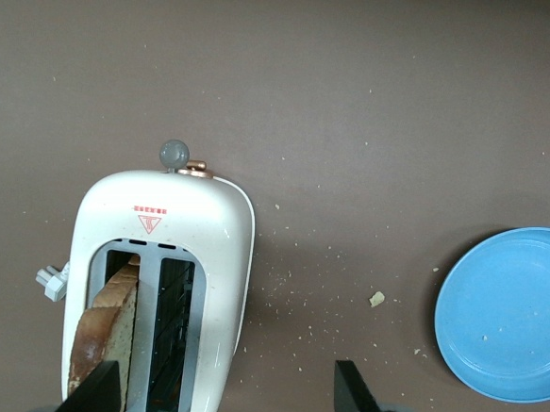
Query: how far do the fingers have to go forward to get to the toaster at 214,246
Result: 0.103 meters
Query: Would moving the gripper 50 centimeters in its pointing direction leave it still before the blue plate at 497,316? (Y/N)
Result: N
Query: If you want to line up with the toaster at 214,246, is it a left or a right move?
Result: left
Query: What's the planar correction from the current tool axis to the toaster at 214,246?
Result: left 0.016 meters, then up 0.042 meters
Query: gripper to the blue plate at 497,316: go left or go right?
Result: right
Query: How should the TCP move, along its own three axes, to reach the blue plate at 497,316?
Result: right 0.293 meters, then down 0.058 meters, then forward 0.248 meters
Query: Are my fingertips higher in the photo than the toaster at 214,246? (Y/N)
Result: N
